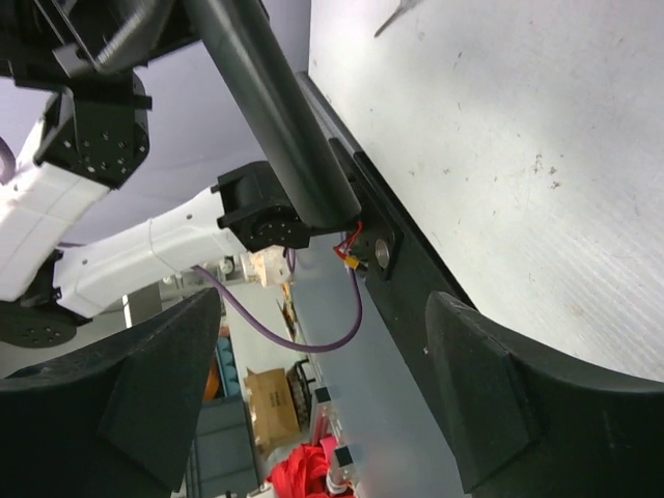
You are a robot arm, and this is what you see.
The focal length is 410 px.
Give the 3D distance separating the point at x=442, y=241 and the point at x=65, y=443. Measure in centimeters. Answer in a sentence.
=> The Euclidean distance from the point at x=442, y=241 to the point at x=65, y=443 measures 29.5 cm.
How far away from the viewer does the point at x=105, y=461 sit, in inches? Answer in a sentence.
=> Seen from the camera, the point at x=105, y=461 lies at a depth of 2.9 in.
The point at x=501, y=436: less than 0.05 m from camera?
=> no
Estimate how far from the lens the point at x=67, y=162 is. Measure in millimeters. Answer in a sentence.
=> The range from the camera to the point at x=67, y=162 is 288 mm.
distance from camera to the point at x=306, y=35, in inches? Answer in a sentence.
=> The point at x=306, y=35 has a depth from the camera of 24.4 in.
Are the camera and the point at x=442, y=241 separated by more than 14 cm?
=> yes
